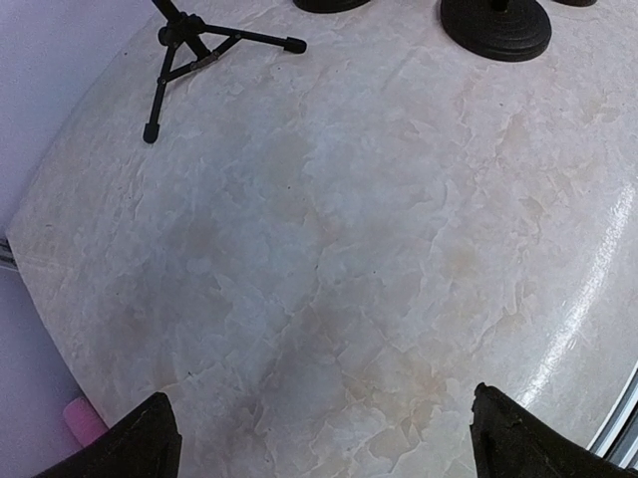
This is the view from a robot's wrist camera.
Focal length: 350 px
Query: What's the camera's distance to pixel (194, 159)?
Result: The depth is 31.8 centimetres.
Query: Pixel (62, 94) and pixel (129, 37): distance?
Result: They're about 13.1 centimetres apart.
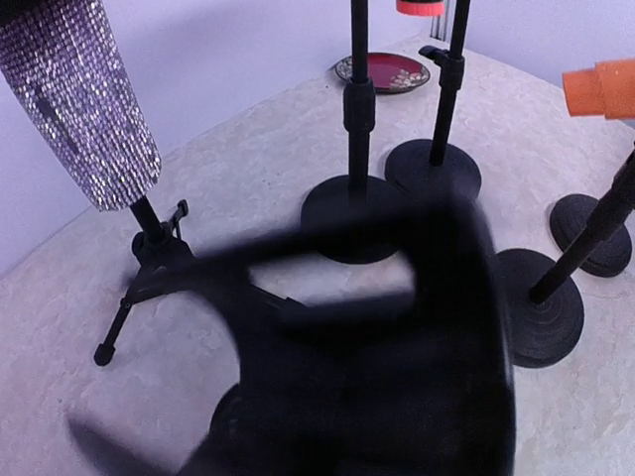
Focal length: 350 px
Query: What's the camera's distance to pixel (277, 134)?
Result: The depth is 45.4 centimetres.
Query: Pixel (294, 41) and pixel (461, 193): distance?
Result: They're about 35.0 centimetres apart.
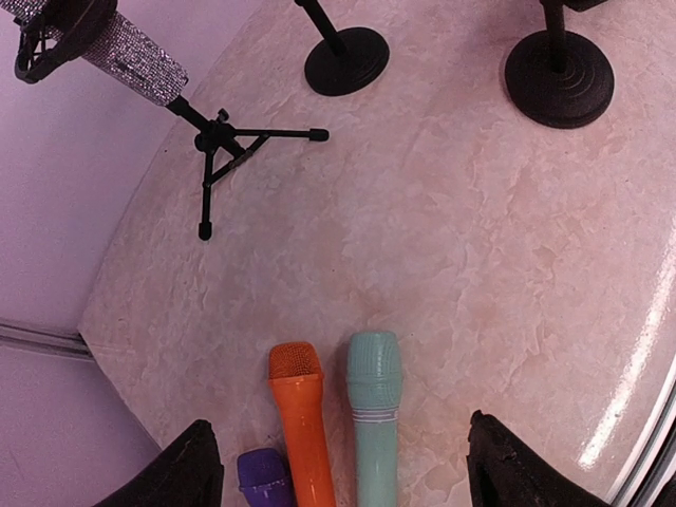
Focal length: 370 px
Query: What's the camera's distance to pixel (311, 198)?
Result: The depth is 38.7 centimetres.
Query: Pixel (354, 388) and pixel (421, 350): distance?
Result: They're about 6.7 centimetres apart.
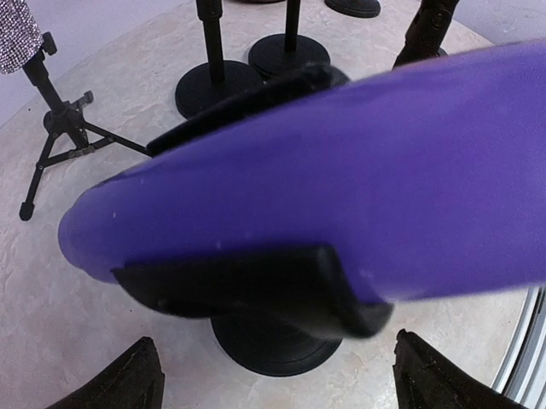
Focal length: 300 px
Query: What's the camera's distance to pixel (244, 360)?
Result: The depth is 21.1 centimetres.
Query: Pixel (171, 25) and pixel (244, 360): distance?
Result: They're about 50.8 centimetres apart.
